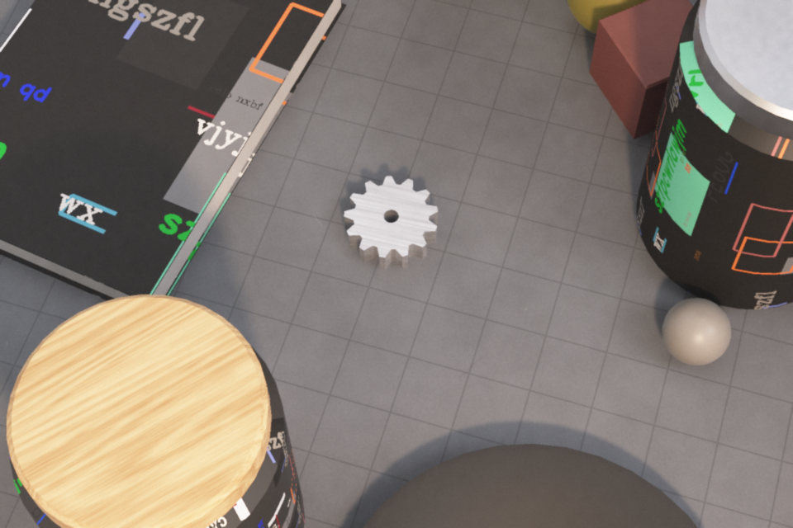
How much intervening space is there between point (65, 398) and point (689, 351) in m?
0.249

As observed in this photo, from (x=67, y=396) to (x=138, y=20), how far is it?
0.251 metres

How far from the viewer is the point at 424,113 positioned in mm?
640

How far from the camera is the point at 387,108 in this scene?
64.1cm

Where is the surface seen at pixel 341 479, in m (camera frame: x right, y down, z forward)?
(-0.022, 0.085, 0.559)

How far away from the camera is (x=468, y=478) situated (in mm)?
543

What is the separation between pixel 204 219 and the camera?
60.6 centimetres

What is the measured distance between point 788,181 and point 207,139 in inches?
9.82

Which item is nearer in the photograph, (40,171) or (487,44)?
(40,171)

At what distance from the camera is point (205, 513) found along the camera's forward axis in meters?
0.428

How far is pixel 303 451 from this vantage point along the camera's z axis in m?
0.564

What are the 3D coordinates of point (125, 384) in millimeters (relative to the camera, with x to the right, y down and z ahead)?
(-85, 38, 446)

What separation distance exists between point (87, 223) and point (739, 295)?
27.2 centimetres

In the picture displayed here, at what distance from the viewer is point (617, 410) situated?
571mm

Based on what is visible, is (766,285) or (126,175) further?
(126,175)

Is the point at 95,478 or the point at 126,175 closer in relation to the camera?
the point at 95,478

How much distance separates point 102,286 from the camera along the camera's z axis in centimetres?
59.1
